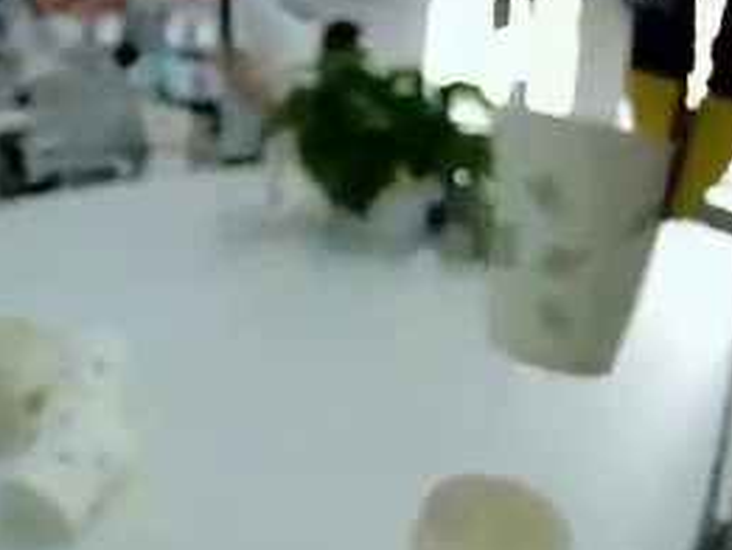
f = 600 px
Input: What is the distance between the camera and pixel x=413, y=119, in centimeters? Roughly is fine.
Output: 83 centimeters
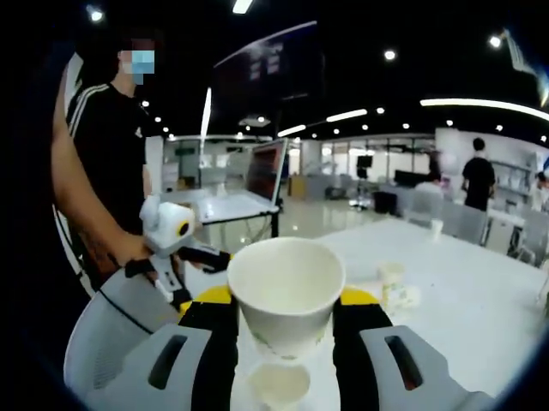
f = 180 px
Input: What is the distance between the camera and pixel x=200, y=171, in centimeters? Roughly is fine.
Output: 575 centimeters
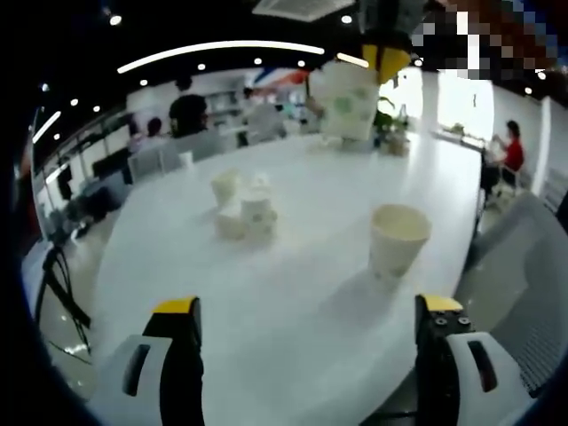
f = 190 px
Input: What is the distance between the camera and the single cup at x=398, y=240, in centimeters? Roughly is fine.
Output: 17 centimeters
